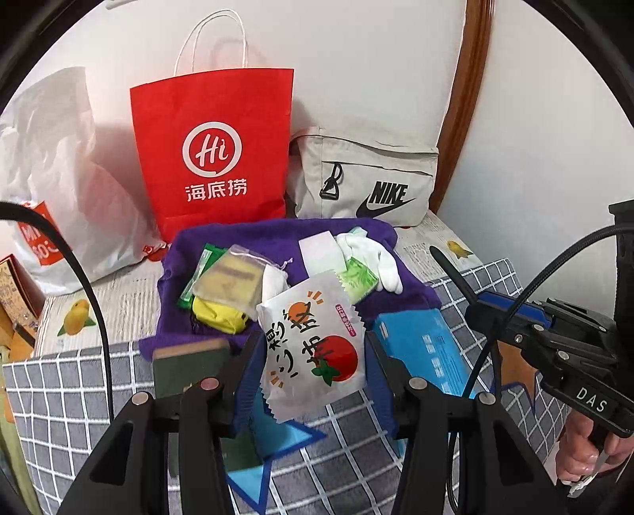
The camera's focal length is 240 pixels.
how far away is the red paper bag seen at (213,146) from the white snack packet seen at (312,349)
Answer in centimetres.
30.5
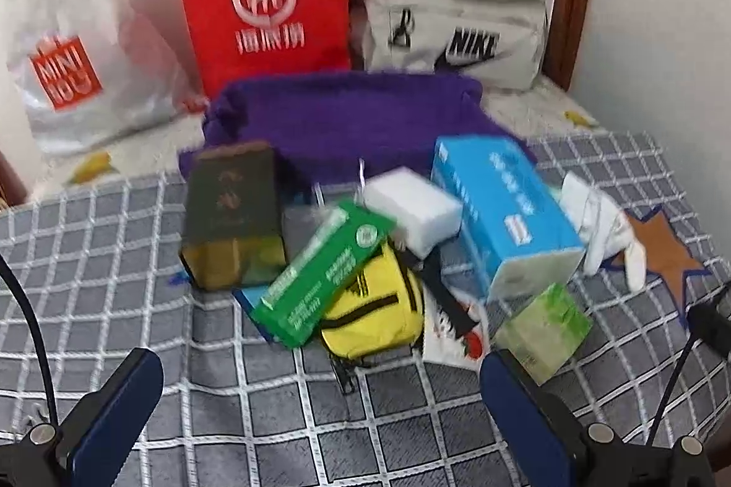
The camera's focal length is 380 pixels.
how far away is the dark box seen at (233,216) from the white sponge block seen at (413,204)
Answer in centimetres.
14.8
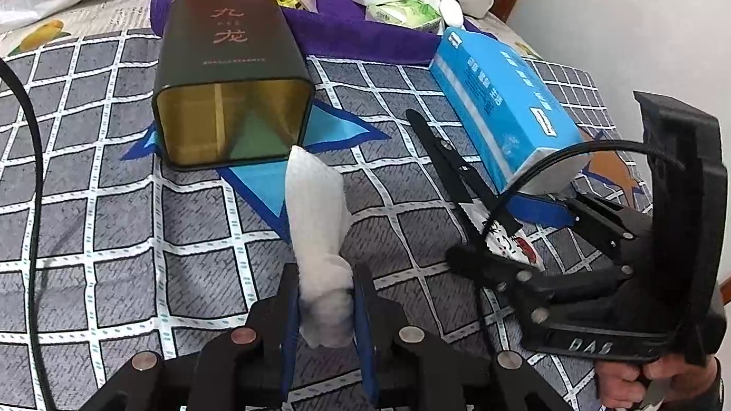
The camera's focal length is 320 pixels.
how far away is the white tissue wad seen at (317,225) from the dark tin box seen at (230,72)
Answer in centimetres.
8.0
